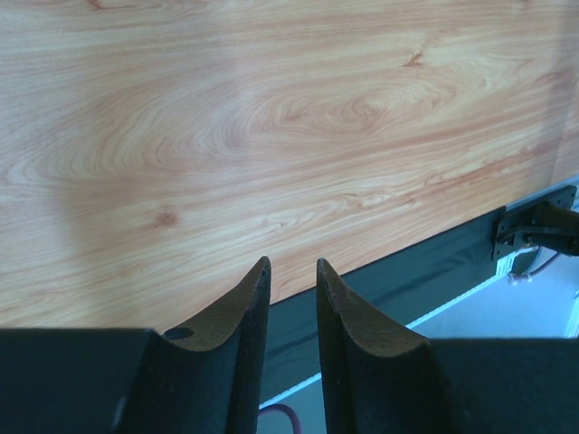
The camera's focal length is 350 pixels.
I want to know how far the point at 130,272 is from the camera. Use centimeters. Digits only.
26.3

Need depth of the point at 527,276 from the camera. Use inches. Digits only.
22.7

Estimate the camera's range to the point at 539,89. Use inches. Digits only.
17.1

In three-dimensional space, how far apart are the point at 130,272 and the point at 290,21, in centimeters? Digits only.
22.1

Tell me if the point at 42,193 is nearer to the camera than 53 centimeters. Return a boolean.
true

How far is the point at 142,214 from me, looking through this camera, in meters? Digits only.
0.253

